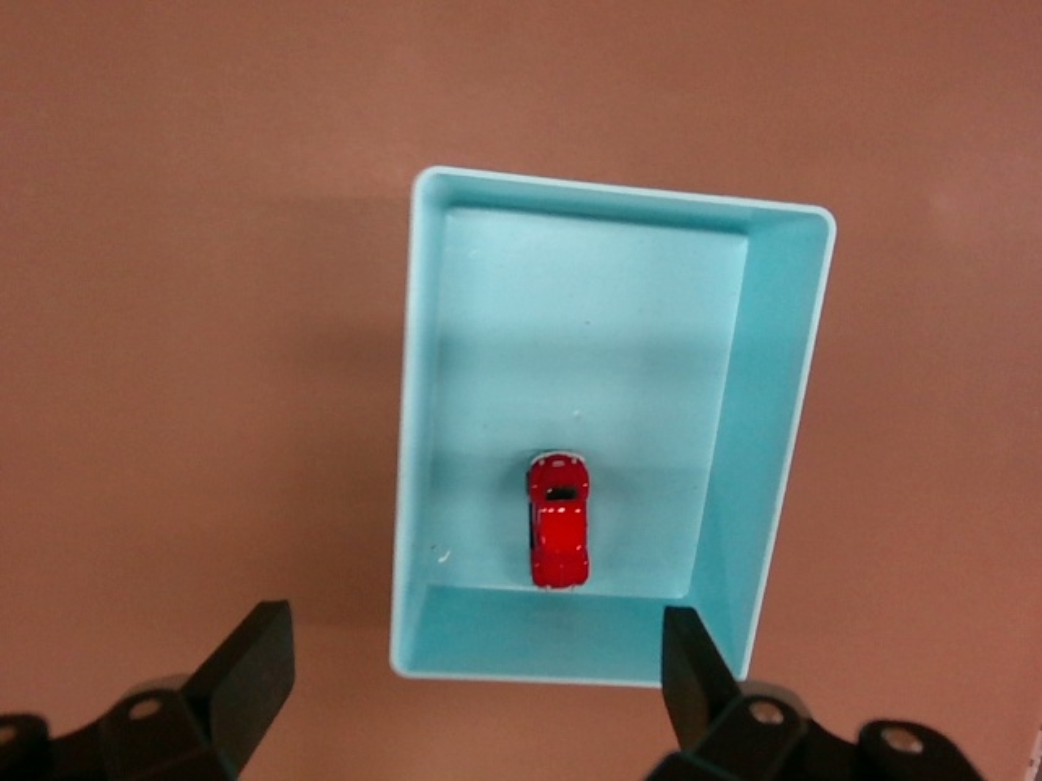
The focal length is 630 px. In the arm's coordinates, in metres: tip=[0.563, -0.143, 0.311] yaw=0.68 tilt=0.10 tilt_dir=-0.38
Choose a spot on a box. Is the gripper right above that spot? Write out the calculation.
Box: at (766, 423)
Spot straight below the gripper: (485, 389)
Error right in the picture ~ 0.185 m
Error up in the picture ~ -0.016 m
Picture right, in the arm's axes = (cos(yaw), sin(yaw)) = (cos(0.68), sin(0.68)) = (0.778, 0.629)
Picture up, in the arm's axes = (-sin(yaw), cos(yaw)) = (-0.629, 0.778)
Move = error right * picture right + error up * picture up = 0.185 * (0.778, 0.629) + (-0.016) * (-0.629, 0.778) = (0.154, 0.104) m
New position = tip + move = (0.563, -0.143) + (0.154, 0.104) = (0.717, -0.039) m
Distance to move = sqrt(0.154**2 + 0.104**2) = 0.186 m
Lined up (within 0.02 m)? 0.186 >= 0.02, so no
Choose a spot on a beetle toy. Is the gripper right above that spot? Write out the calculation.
Beetle toy: at (559, 523)
Spot straight below the gripper: (485, 389)
Error right in the picture ~ 0.051 m
Error up in the picture ~ -0.095 m
Picture right, in the arm's axes = (cos(yaw), sin(yaw)) = (cos(0.68), sin(0.68)) = (0.778, 0.629)
Picture up, in the arm's axes = (-sin(yaw), cos(yaw)) = (-0.629, 0.778)
Move = error right * picture right + error up * picture up = 0.051 * (0.778, 0.629) + (-0.095) * (-0.629, 0.778) = (0.099, -0.042) m
New position = tip + move = (0.563, -0.143) + (0.099, -0.042) = (0.662, -0.185) m
Distance to move = sqrt(0.099**2 + (-0.042)**2) = 0.108 m
Lined up (within 0.02 m)? 0.108 >= 0.02, so no
